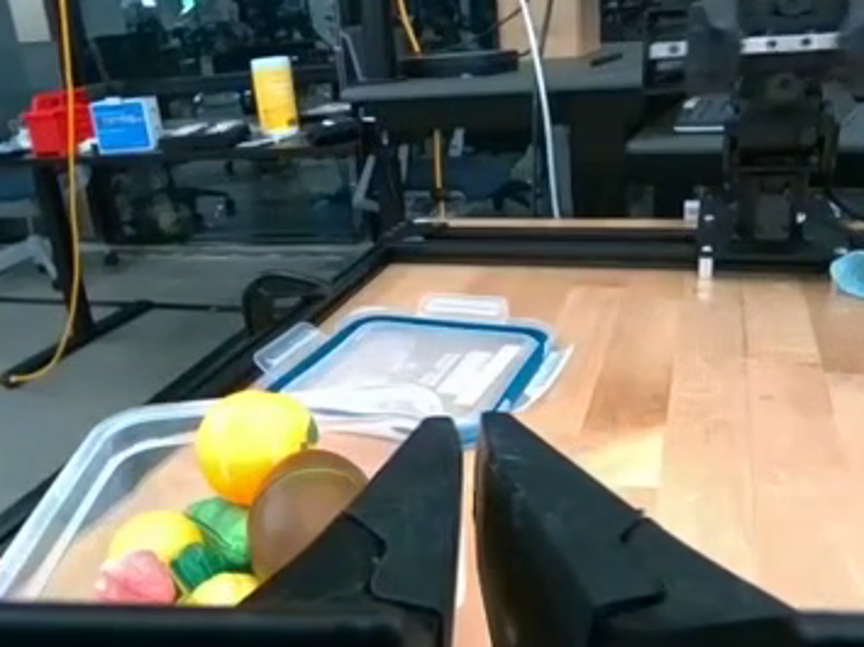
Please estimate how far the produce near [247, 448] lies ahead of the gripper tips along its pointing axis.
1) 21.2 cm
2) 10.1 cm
1) 21.2 cm
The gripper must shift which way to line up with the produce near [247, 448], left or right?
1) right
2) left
2) left
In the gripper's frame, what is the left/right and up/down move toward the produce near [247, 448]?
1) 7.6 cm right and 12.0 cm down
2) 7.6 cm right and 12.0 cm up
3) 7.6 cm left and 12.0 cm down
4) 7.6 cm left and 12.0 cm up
3) 7.6 cm left and 12.0 cm down
